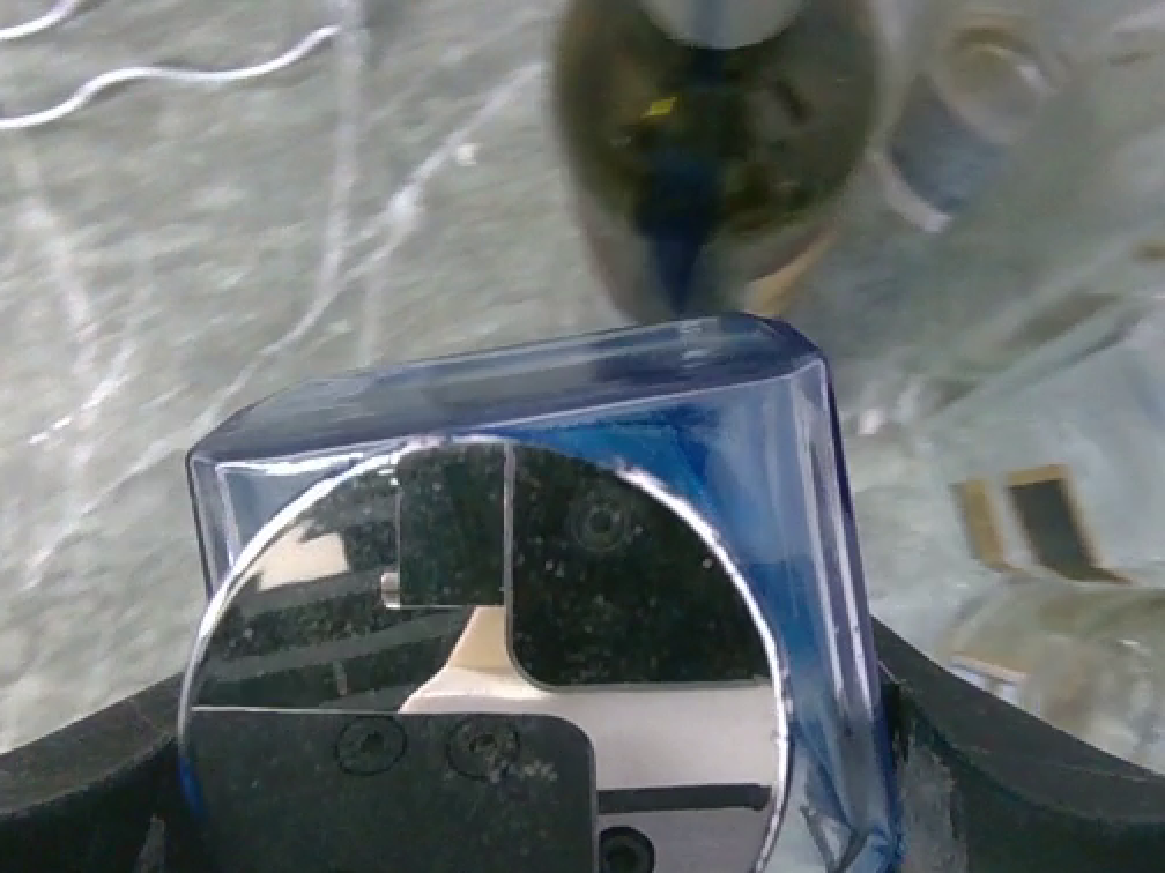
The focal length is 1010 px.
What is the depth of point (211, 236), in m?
0.409
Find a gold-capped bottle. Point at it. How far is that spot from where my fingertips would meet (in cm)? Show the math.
Where the fingertips would meet: pixel (593, 615), depth ≈ 14.9 cm
Gold-capped bottle: pixel (720, 54), depth ≈ 18.1 cm
Forward = object depth - fingertip depth = 18.1 - 14.9 = 3.2 cm
Right of the fingertips ≈ 2.2 cm
Down from the fingertips ≈ -9.7 cm
Straight-line distance = √(forward² + right² + down²) = √(3.2² + 2.2² + (-9.7)²) = 10.4 cm
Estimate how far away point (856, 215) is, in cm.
39.9
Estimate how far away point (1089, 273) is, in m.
0.239
